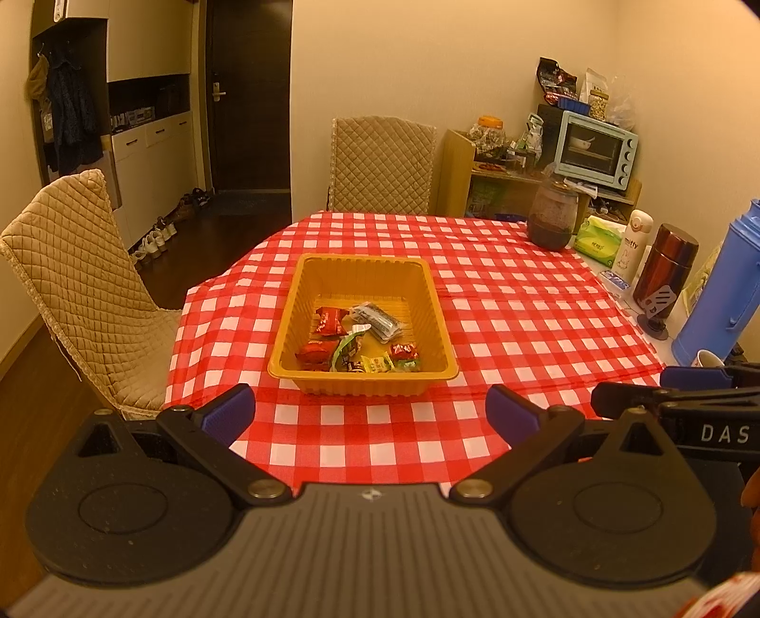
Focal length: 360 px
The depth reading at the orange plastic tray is 60.2 centimetres.
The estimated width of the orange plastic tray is 21.3 centimetres.
